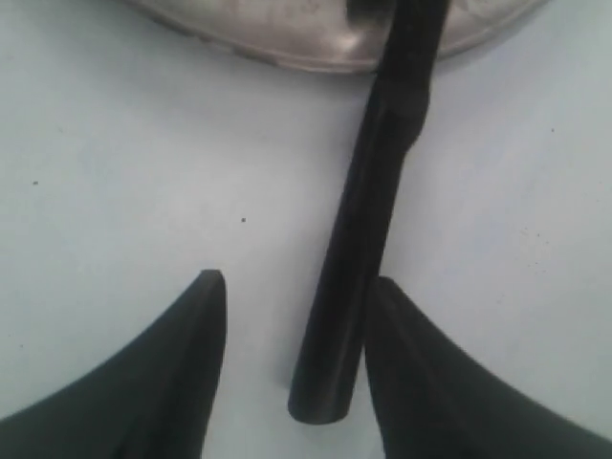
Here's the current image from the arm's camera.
> Pixel x=169, y=414 is how far from the camera in inches?
~2.9in
> Find the depth of the spot at x=369, y=219. Answer in inches.
~6.5in
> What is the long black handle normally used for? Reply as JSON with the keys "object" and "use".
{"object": "long black handle", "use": "holding and lifting the item it is attached to"}
> distance from pixel x=92, y=120 to the spot at x=369, y=219 in inches?
~3.7in
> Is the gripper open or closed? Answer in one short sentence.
The gripper is open.
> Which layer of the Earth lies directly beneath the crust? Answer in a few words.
The mantle
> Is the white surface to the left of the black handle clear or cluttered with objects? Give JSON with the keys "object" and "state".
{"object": "white surface", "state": "clear"}
